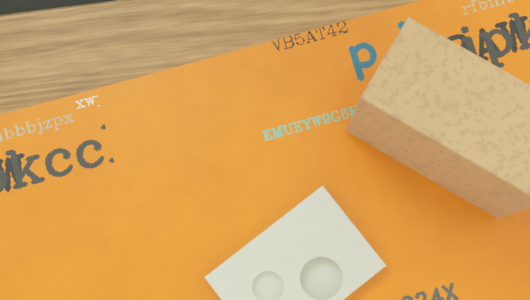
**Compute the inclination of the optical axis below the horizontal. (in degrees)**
80°.

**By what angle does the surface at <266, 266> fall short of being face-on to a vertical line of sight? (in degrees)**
0°.

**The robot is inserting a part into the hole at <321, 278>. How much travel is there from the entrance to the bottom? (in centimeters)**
0.7 centimetres.

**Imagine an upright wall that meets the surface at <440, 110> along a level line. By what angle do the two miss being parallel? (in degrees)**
90°.

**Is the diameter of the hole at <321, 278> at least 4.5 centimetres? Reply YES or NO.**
NO.

